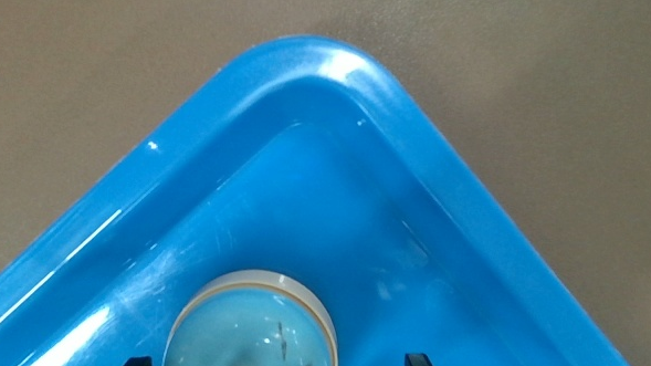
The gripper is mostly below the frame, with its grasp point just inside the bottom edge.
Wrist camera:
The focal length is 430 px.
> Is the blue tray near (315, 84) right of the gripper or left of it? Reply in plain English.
The blue tray? right.
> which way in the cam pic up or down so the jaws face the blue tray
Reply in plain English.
The gripper should go up.
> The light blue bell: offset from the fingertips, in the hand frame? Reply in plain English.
0.6 cm to the left, 1.7 cm up and 3.0 cm back in the gripper frame.
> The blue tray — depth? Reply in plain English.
It's 12.9 cm away.
